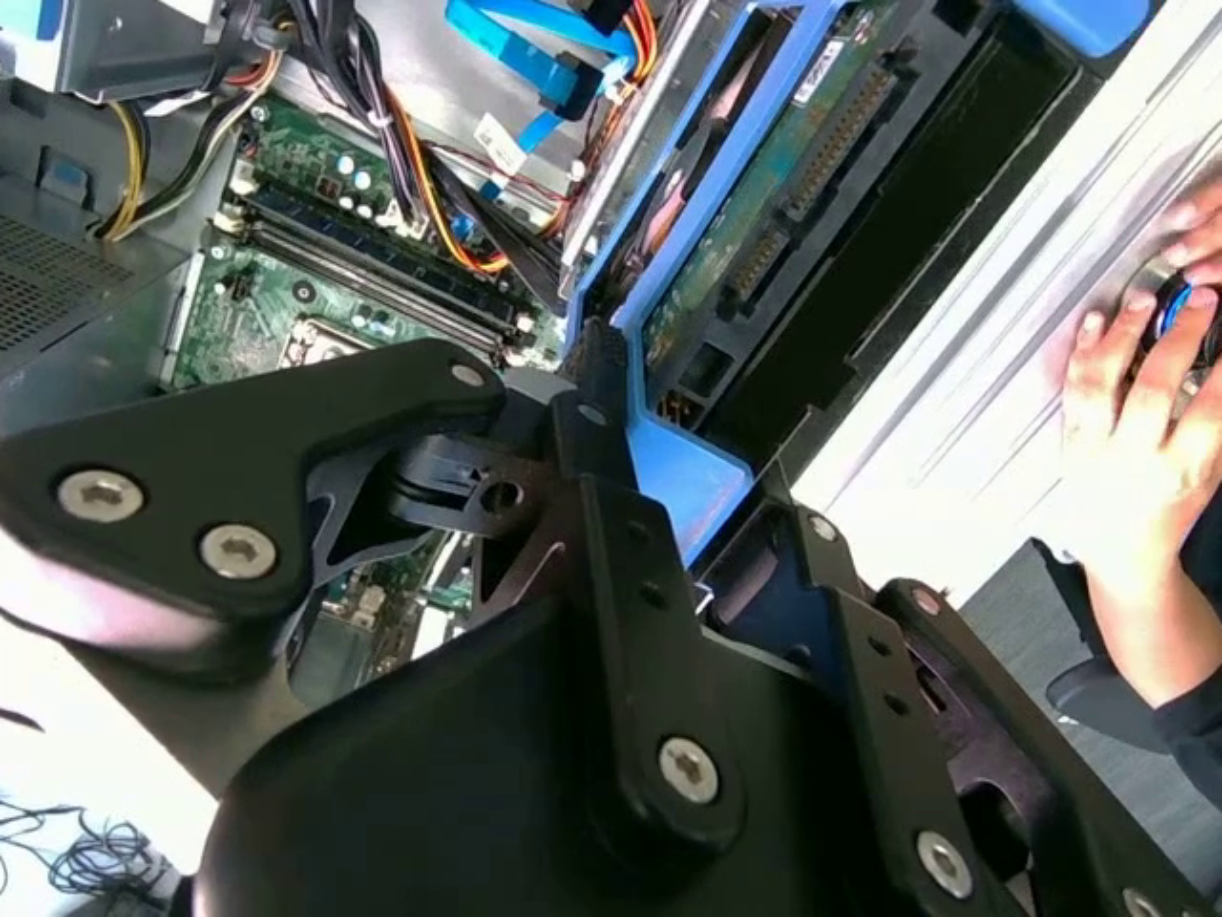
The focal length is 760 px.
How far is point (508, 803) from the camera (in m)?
0.06
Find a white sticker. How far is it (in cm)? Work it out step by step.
Pixel: (493, 138)
Edges: (479, 121), (518, 168)
Span in pixels = √((518 − 479)² + (168 − 121)²) = 61 px
Actual span ≈ 2.6 cm
Depth = focal length × actual span ÷ span in pixels = 760 × 2.6 ÷ 61 = 32.4 cm
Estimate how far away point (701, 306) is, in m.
0.14
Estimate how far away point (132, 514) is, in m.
0.07
